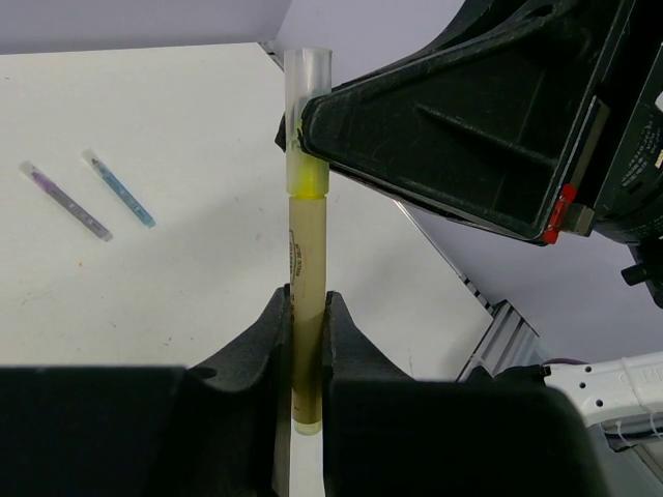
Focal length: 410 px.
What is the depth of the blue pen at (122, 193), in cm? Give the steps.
Real span ≈ 12.5 cm
Edges: (85, 151), (152, 226)
Apparent span = √((152 − 85)² + (226 − 151)²) = 101 px
Distance = focal length × real span ÷ apparent span = 410 × 12.5 ÷ 101 = 50.7 cm
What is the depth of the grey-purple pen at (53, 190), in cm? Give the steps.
Real span ≈ 12.7 cm
Edges: (21, 163), (110, 240)
Apparent span = √((110 − 21)² + (240 − 163)²) = 118 px
Distance = focal length × real span ÷ apparent span = 410 × 12.7 ÷ 118 = 44.1 cm
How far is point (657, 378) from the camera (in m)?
0.39
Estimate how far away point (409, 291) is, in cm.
65.2
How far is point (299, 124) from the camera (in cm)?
10.7
